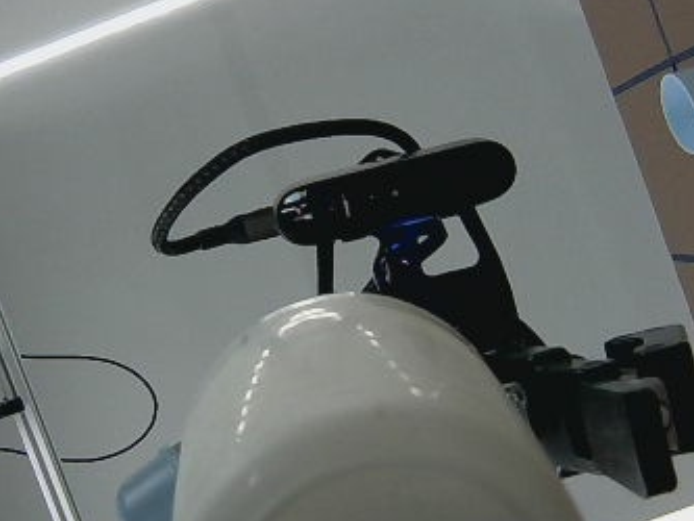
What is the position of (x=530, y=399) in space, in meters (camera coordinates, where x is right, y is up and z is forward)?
(0.046, -0.035, 0.247)

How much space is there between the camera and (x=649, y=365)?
260 millimetres

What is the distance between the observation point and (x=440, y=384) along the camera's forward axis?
145 mm

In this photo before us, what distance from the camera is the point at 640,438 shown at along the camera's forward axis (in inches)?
9.21

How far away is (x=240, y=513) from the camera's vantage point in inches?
5.17

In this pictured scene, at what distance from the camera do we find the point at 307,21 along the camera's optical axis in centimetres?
251.1

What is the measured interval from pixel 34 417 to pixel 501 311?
3.834 feet

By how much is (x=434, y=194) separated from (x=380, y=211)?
0.020 m

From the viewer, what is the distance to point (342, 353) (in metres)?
0.157

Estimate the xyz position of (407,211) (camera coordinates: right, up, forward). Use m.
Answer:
(0.021, 0.017, 0.342)

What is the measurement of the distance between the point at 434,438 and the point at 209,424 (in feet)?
0.137

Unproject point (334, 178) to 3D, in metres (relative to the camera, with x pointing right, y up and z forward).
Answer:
(-0.005, 0.029, 0.345)

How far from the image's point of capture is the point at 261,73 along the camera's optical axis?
8.270 feet

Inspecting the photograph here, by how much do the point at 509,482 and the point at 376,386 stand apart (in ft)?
0.076

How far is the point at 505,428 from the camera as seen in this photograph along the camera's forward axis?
0.140 m

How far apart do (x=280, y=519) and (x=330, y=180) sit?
0.223m

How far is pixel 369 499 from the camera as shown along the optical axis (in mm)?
131
